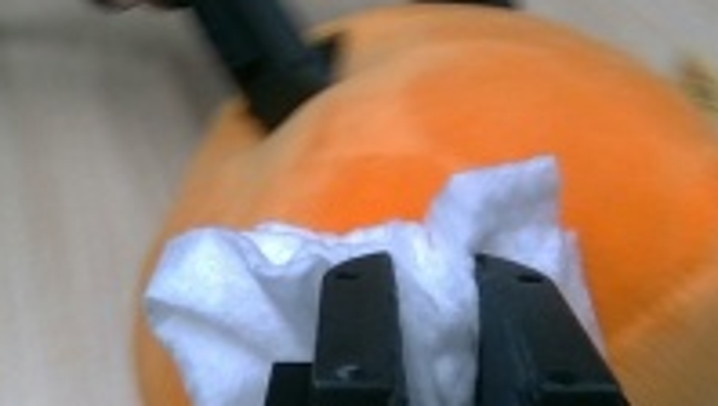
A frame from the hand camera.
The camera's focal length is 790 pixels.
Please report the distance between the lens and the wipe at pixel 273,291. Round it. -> 9cm
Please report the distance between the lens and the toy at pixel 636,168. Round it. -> 12cm
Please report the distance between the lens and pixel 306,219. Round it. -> 11cm
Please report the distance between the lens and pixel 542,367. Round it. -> 7cm
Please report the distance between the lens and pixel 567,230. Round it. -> 12cm
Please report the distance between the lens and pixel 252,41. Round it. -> 17cm
